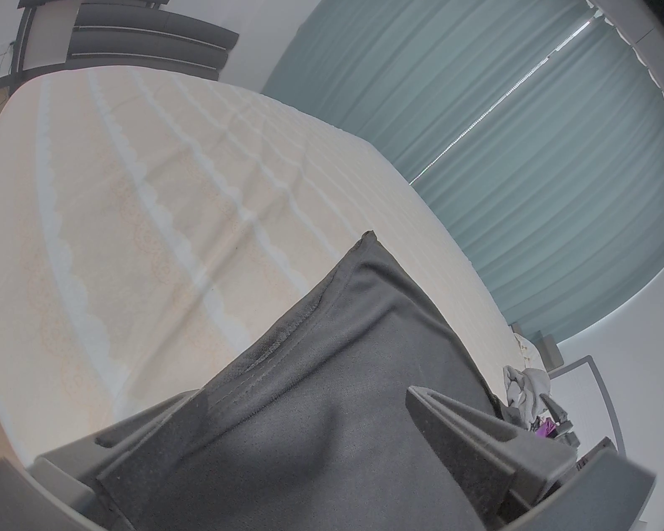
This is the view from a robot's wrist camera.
> How far off is point (482, 327) from whoever took this picture? Measure in m. Round it.
0.56 metres
> in the picture how much farther away point (467, 314) is than point (223, 162)
Measure in m. Round it.
0.29 metres
> State how much farther from the camera point (414, 344) is than point (214, 169). Measure in m. Round it.
0.05 metres
> Report the depth value at point (399, 407). Measure in m. Round it.
0.18 metres
